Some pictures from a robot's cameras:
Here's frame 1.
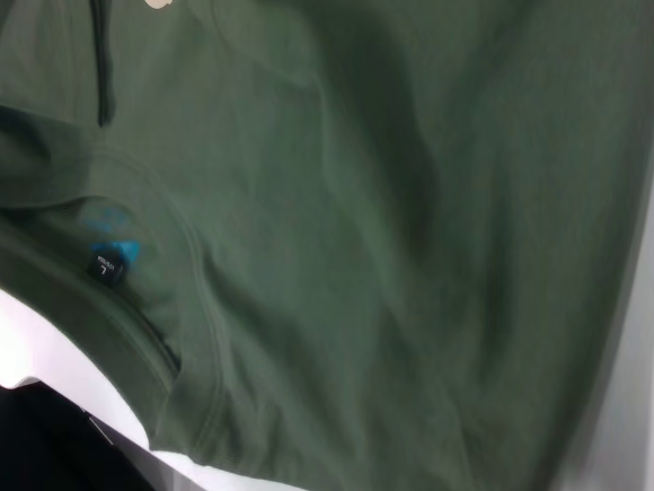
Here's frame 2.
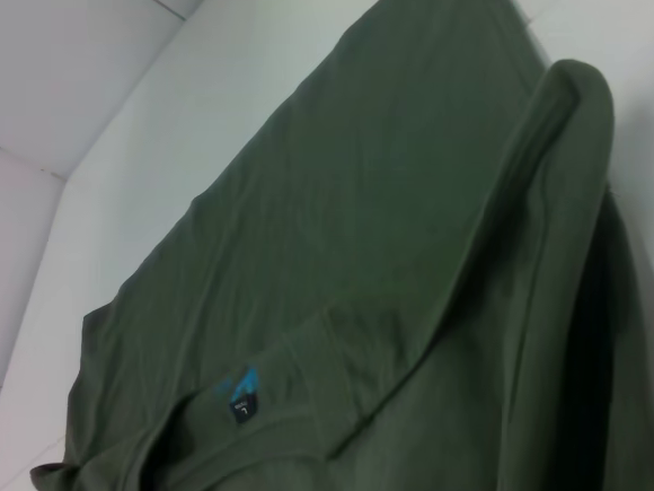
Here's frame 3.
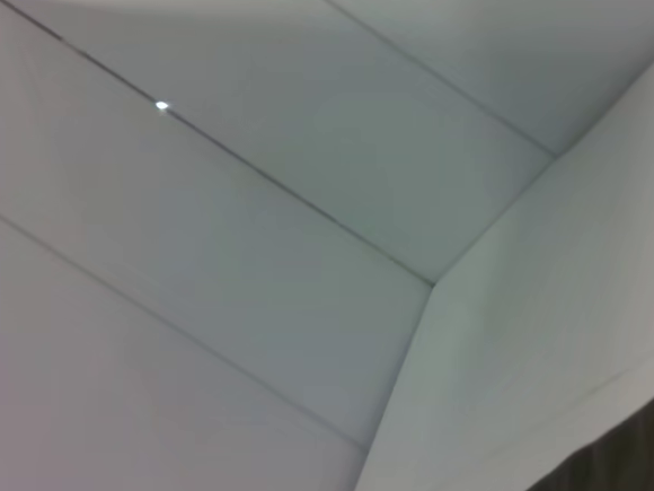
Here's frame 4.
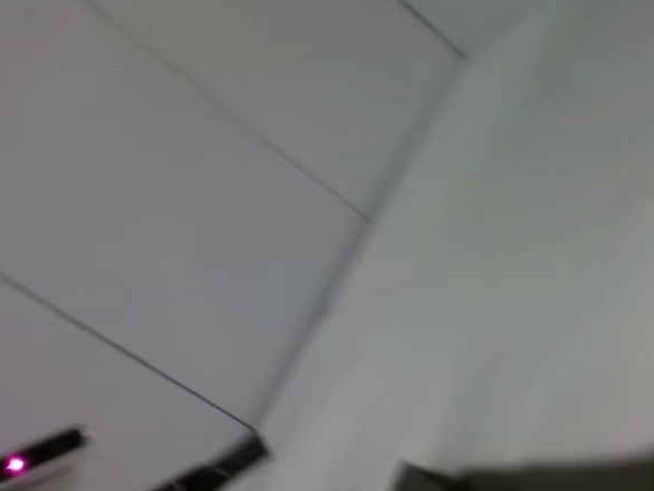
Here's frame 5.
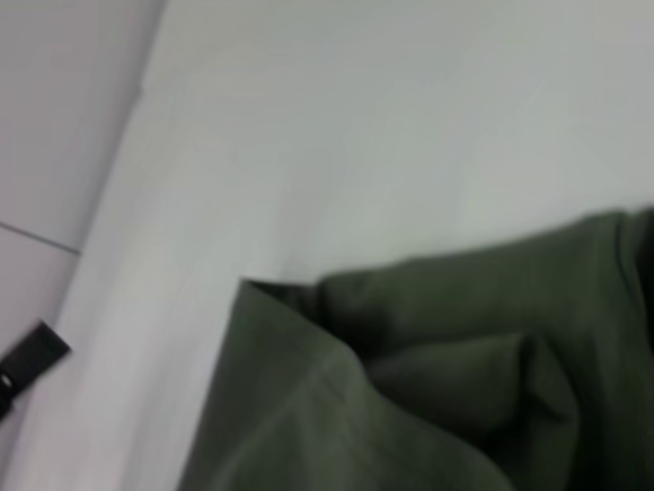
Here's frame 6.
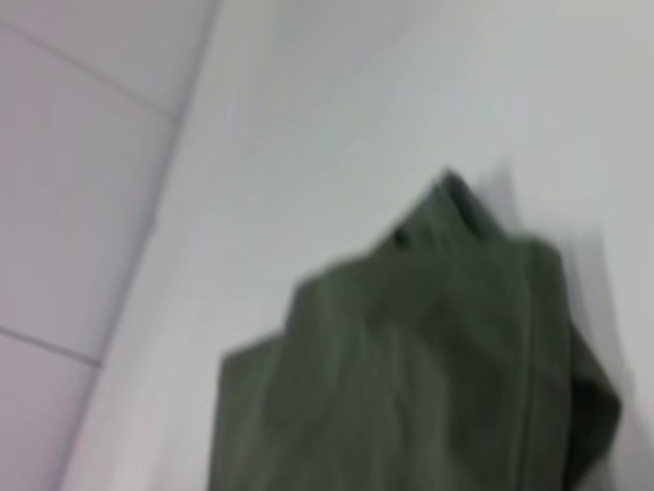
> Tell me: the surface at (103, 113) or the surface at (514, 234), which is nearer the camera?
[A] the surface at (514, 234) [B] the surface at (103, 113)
[A]
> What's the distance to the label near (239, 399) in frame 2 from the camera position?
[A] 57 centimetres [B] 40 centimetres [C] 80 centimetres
[B]
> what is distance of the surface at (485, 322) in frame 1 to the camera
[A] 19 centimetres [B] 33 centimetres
[A]
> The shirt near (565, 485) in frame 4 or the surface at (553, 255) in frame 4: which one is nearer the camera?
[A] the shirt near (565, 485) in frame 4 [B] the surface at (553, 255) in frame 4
[A]
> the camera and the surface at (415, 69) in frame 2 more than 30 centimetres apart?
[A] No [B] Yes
[B]
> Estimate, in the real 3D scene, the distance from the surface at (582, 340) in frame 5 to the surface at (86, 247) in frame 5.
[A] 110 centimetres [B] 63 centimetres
[B]
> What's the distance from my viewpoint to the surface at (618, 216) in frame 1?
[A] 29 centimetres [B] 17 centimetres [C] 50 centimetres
[B]
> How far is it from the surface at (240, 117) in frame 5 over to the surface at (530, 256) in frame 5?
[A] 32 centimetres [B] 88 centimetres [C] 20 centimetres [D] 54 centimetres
[A]
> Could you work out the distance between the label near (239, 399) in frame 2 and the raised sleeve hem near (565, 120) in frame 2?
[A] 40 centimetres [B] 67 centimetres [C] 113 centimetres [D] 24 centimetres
[D]
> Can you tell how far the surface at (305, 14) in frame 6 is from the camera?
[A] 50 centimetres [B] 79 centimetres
[B]
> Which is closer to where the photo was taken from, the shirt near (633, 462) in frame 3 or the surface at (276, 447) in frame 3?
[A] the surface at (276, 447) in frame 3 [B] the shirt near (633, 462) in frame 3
[B]
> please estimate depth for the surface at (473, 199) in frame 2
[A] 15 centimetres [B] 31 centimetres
[B]
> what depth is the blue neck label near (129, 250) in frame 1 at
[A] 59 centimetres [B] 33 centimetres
[B]
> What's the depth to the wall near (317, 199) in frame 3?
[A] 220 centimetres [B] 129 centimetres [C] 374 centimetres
[B]
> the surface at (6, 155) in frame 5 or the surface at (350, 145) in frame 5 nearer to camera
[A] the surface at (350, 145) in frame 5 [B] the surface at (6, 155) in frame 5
[A]
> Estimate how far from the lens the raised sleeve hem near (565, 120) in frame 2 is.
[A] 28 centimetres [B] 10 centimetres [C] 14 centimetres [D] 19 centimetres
[A]
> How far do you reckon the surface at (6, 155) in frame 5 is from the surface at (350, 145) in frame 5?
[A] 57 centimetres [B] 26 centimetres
[A]
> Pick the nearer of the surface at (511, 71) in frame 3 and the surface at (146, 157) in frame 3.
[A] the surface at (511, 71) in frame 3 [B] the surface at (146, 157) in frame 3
[A]
